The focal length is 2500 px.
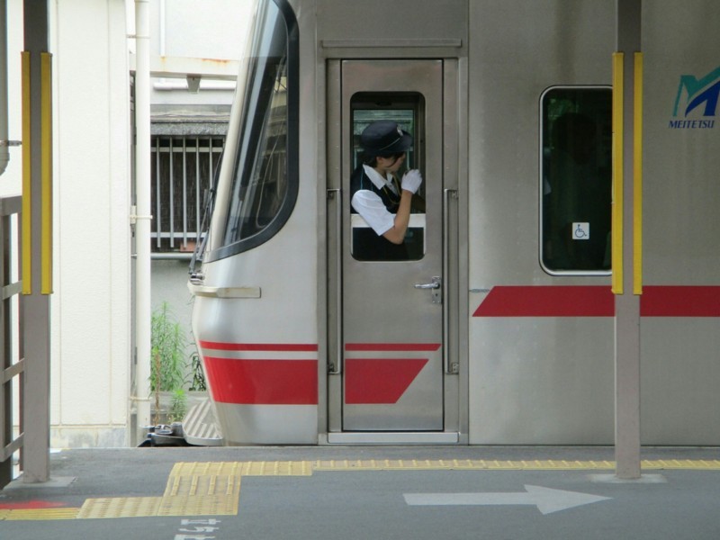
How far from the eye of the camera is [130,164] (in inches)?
742

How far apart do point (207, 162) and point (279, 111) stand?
12.2m

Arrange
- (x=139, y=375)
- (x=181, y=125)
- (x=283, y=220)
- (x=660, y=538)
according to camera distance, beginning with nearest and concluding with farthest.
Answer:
1. (x=660, y=538)
2. (x=283, y=220)
3. (x=139, y=375)
4. (x=181, y=125)

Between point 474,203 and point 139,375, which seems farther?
point 139,375

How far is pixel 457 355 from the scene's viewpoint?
13.1m

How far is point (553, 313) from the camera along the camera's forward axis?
13133mm

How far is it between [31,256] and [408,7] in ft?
9.81

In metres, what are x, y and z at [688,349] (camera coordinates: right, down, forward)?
(1.74, 0.42, 13.17)

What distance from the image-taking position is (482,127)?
13031 millimetres

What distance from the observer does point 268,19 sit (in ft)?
43.4

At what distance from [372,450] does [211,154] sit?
491 inches

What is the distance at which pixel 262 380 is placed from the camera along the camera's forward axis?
13086 mm

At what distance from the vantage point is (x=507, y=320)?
1314cm

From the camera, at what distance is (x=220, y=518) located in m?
10.3

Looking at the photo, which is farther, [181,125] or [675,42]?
[181,125]

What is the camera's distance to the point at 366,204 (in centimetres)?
1317

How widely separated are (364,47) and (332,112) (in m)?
0.38

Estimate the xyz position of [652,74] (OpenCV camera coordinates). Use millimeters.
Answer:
(1536, -1026, 13086)

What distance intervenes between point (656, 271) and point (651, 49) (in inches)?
45.7

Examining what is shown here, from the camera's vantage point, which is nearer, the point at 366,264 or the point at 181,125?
the point at 366,264

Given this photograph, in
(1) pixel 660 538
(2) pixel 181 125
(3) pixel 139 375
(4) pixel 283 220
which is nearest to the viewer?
(1) pixel 660 538

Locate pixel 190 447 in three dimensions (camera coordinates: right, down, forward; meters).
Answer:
(-0.90, 0.95, 13.30)

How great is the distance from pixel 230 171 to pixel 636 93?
3085 millimetres
